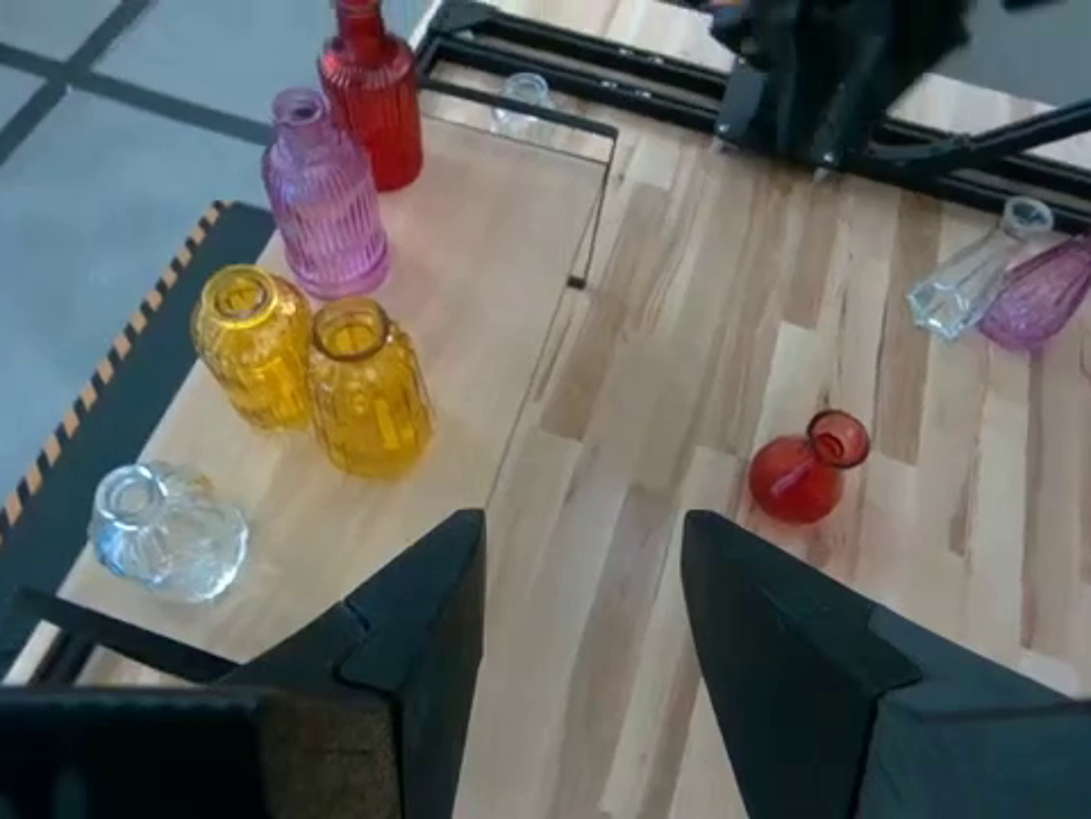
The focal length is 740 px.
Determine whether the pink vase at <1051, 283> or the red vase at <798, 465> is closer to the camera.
Pretty sure it's the red vase.
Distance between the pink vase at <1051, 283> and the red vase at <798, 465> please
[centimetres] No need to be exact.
Roughly 30 centimetres in a straight line.
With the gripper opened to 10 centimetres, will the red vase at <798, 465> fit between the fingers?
Yes
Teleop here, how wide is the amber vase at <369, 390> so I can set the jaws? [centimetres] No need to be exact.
I'd estimate 5 centimetres.
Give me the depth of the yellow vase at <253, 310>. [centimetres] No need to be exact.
About 35 centimetres from the camera.
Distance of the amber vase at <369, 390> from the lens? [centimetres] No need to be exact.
It's roughly 35 centimetres from the lens.
